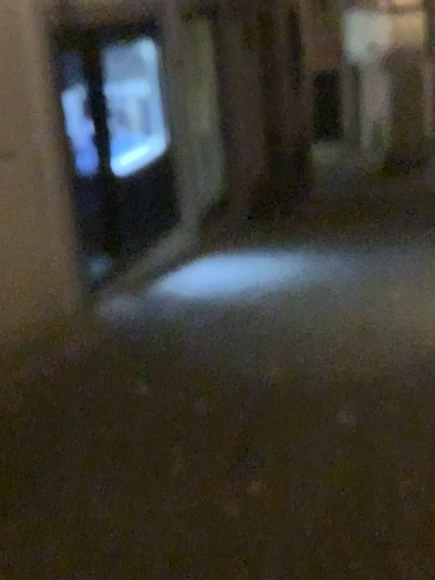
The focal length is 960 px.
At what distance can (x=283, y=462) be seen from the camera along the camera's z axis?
4.14m

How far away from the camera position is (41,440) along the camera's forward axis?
445cm

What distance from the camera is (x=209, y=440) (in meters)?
4.38

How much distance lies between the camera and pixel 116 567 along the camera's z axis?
3325 mm

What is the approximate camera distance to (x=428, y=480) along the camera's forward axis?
3874 millimetres

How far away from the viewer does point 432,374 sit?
4845mm

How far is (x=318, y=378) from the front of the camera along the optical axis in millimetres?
4952
